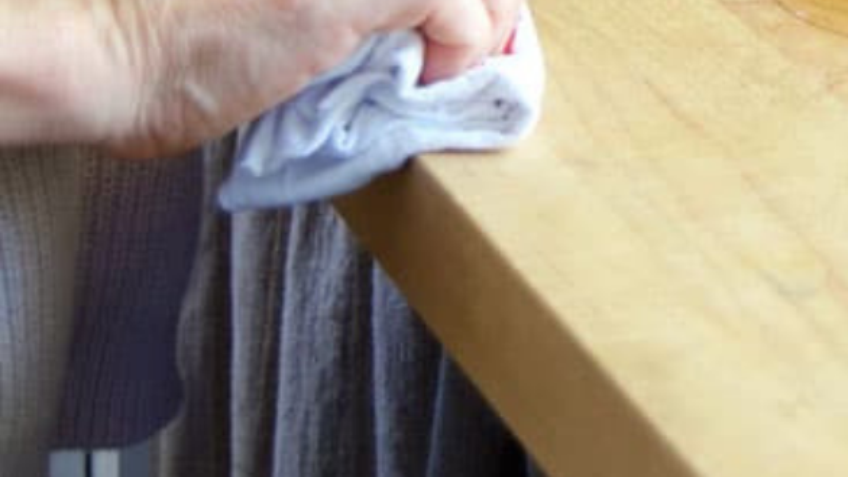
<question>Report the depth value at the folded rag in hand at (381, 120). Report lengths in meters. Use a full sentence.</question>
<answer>The folded rag in hand at (381, 120) appears at a camera distance of 1.141m.</answer>
